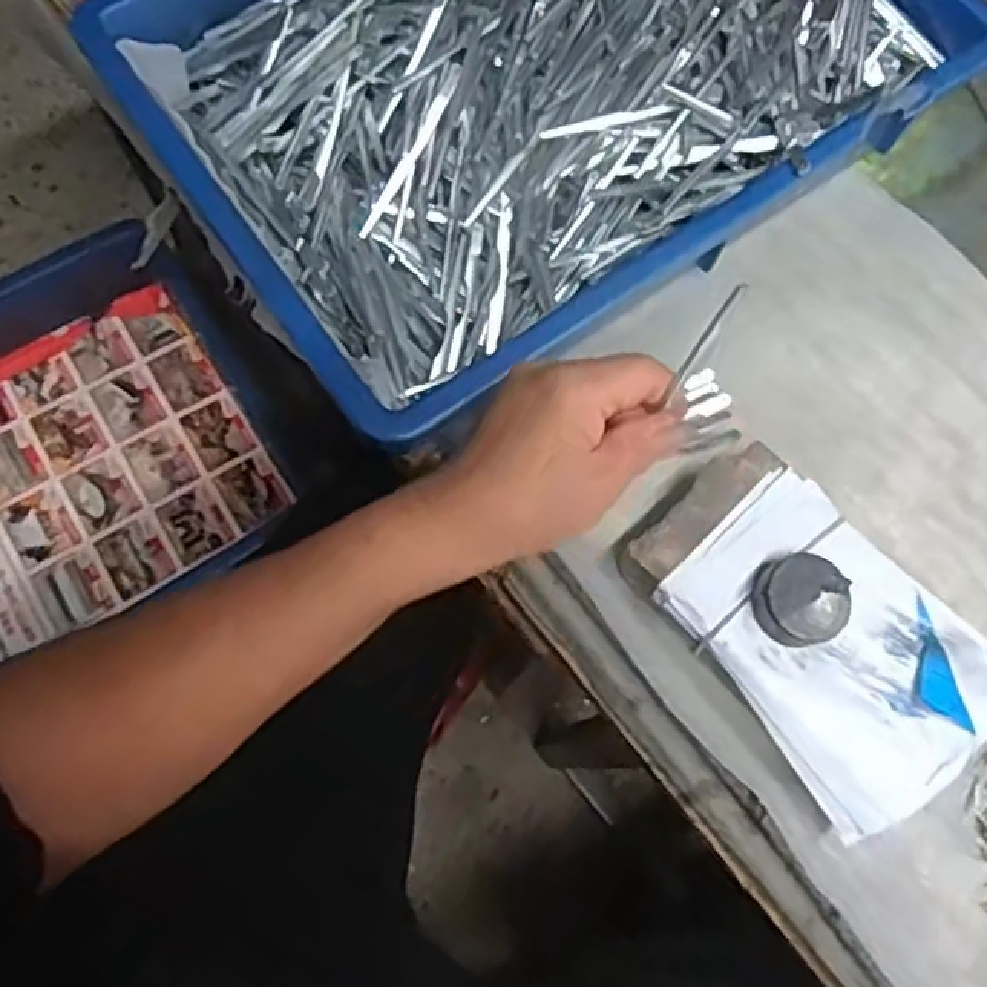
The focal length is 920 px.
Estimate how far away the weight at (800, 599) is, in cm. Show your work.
Edge pixels: (748, 600), (852, 600)
Real size ≈ 4.6 cm
Size in the image = 852 - 748 = 104 px
Distance from the camera = focal length · real size / size in the image = 920 · 4.6 / 104 = 40.7 cm
